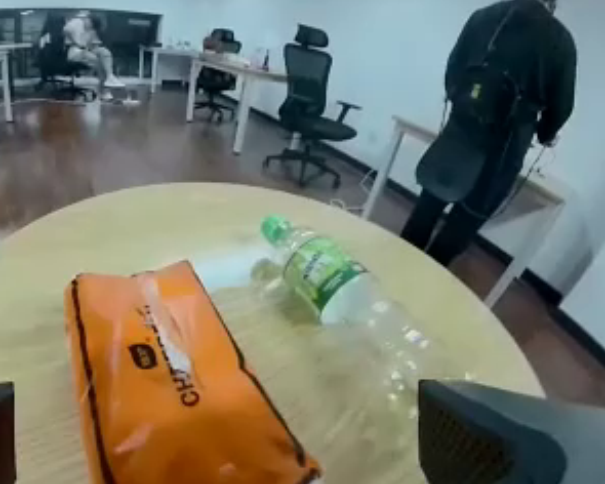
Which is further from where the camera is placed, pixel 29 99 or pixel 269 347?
pixel 29 99

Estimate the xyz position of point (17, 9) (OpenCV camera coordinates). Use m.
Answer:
(-4.226, -3.771, 2.787)

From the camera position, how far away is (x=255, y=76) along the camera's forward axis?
237.6 cm

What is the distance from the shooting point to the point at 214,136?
3.022 m

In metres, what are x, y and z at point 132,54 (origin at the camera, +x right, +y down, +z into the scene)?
(-2.852, -3.379, 4.371)

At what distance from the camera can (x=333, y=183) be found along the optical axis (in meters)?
2.706

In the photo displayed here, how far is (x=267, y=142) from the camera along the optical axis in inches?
127.40

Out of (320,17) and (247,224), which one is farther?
(320,17)

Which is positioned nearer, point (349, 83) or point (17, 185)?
point (17, 185)

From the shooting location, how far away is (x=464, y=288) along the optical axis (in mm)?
407

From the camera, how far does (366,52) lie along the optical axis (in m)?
2.831

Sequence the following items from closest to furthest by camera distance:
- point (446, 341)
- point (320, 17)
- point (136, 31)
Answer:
point (446, 341) < point (320, 17) < point (136, 31)

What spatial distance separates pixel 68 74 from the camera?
3.145 metres

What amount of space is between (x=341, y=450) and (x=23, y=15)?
6.299 meters

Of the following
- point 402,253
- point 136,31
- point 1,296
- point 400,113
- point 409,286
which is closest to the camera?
point 1,296

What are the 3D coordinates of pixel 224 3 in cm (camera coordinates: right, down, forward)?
(-110.8, -402.1, 427.5)

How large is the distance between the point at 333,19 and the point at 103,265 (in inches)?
145.32

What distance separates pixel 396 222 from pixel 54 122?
335.3 centimetres

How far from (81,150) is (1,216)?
104.4 cm

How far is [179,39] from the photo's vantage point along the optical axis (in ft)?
15.323

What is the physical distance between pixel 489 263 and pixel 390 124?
4.890 feet

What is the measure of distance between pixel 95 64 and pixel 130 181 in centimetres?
278.4

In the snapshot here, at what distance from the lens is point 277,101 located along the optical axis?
3.962m
